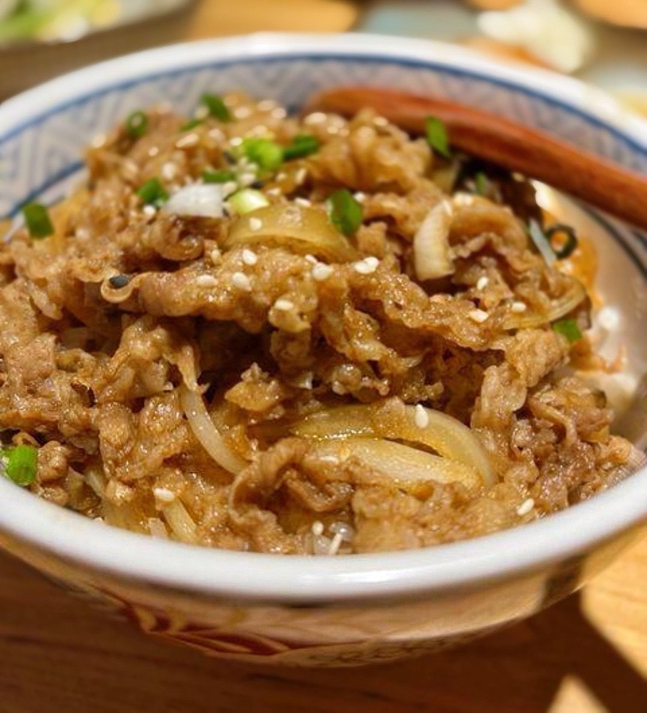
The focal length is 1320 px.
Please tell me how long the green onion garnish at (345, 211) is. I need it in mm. 10 millimeters.
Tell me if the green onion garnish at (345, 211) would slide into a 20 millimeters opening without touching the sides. Yes.
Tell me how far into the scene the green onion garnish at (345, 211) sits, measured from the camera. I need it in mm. 292 millimeters.
